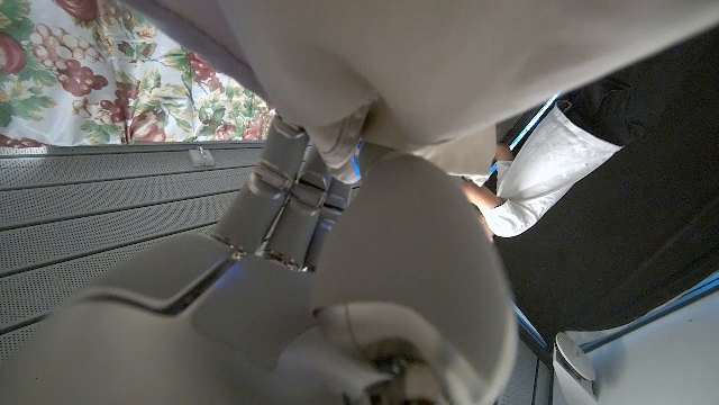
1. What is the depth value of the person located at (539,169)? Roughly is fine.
1.2 m
